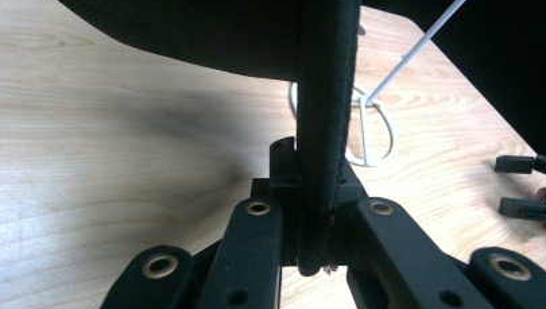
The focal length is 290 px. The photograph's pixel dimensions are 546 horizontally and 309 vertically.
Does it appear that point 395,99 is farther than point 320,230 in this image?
Yes

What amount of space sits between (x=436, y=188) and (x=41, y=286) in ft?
1.115

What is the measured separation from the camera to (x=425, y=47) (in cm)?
58.3

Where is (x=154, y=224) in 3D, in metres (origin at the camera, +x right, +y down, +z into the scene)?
(-0.072, 0.042, 0.177)

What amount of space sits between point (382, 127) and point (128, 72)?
0.883 feet

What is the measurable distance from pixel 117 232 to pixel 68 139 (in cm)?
7.1

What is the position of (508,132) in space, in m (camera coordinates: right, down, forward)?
(0.409, -0.037, 0.500)

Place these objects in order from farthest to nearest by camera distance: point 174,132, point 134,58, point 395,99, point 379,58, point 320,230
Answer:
1. point 379,58
2. point 395,99
3. point 134,58
4. point 174,132
5. point 320,230

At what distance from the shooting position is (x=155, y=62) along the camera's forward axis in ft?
0.839

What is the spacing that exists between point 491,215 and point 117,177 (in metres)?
0.381

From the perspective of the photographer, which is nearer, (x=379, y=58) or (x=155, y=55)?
(x=155, y=55)

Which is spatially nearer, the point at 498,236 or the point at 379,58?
the point at 498,236

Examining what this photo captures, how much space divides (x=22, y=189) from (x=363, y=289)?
18.2 cm

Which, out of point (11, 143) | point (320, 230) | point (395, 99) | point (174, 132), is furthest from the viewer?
point (395, 99)

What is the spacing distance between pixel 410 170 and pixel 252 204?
0.933 feet

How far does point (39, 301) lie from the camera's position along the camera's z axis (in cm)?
13.7

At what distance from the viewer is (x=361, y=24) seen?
514mm

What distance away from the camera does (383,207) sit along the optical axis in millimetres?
76

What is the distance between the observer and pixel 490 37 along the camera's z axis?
86.7 cm

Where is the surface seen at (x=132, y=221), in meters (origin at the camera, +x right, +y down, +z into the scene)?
(-0.083, 0.040, 0.173)

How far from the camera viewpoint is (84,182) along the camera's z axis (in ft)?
0.574

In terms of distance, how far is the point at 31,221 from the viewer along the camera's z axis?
0.153 meters

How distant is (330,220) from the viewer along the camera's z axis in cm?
8.0
